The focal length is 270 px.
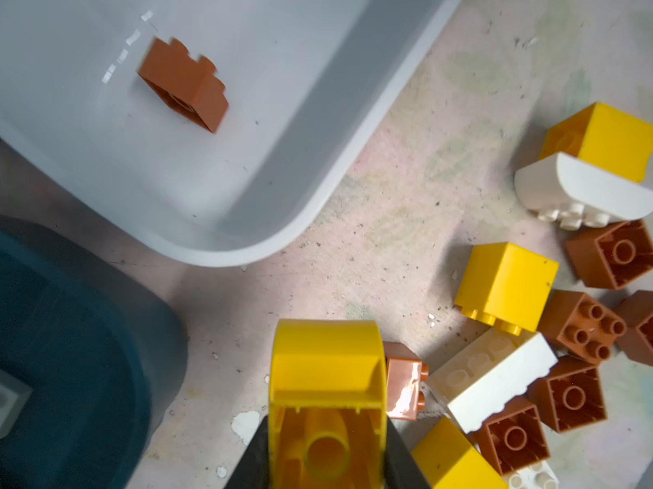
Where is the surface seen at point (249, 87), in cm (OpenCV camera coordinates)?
(-4.6, -8.8, 17.2)

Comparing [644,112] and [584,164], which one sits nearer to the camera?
[584,164]

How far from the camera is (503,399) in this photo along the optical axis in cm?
14.5

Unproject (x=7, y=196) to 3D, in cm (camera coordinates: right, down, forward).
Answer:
(-18.6, -2.6, 16.1)

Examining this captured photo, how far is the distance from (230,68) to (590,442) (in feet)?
1.070

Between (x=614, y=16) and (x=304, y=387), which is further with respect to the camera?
(x=614, y=16)

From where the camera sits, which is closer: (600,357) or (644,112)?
(600,357)

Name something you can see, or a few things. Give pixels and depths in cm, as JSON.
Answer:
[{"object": "rounded yellow plastic brick", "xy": [326, 381], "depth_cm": 7.0}]

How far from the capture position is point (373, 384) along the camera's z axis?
70mm

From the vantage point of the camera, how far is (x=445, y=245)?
0.178m

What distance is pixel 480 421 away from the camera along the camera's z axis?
144 millimetres

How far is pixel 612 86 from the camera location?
188 mm

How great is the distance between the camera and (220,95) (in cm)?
15.4

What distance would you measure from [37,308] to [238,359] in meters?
0.121

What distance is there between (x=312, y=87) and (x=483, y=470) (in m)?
0.227

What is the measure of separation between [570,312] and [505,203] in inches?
2.74

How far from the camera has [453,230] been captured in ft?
0.585

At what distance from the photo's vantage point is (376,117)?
112mm
